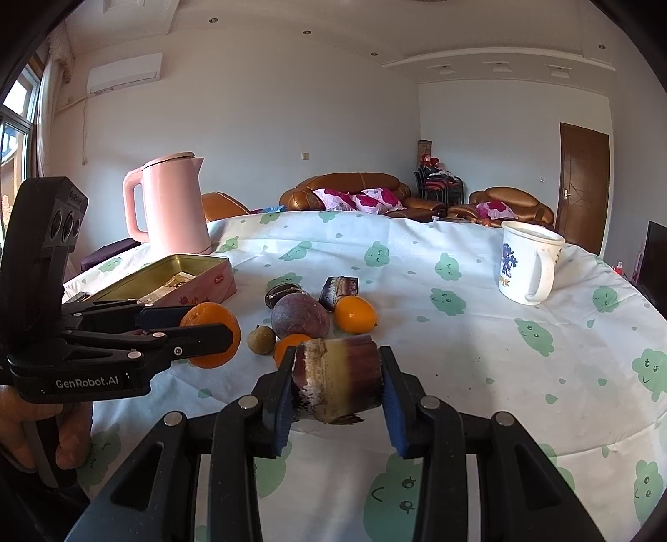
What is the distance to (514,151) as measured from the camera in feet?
9.38

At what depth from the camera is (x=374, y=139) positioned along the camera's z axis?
11.151ft

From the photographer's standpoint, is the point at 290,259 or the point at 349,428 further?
the point at 290,259

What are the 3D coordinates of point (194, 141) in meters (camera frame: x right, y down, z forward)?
(-1.434, -1.461, 1.976)

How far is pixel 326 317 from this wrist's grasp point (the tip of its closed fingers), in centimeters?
9.2

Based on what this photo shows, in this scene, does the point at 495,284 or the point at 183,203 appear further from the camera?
the point at 183,203

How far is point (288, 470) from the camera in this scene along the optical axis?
0.398 feet

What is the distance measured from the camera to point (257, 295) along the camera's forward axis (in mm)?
325

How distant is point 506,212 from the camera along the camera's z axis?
2705mm

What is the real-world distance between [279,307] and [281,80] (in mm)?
3253

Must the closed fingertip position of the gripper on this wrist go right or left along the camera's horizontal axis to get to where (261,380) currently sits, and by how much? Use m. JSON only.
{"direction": "left", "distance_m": 0.031}

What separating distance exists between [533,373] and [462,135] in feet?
15.26

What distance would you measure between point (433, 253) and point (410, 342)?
0.754 ft

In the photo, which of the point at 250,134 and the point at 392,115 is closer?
the point at 250,134

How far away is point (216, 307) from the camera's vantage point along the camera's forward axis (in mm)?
162

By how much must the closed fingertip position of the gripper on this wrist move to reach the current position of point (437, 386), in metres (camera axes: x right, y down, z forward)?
(0.078, 0.041, 0.049)

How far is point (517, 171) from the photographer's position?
116.18 inches

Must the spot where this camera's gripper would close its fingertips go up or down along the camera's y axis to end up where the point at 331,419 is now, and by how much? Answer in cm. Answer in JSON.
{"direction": "down", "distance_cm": 1.9}

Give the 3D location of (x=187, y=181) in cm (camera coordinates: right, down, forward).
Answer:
(-29.8, -21.2, 41.8)

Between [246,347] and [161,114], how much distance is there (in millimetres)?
2768

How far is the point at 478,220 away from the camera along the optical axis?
9.358 ft

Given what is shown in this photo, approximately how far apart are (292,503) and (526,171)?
14.595 feet

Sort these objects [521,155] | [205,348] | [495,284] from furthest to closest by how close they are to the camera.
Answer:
[521,155] > [495,284] > [205,348]

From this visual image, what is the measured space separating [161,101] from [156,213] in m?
2.45

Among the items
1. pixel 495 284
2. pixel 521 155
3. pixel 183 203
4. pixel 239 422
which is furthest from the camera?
pixel 521 155

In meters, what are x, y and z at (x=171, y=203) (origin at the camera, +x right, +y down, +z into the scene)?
(-0.324, -0.164, 0.408)

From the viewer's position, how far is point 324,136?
113.86 inches
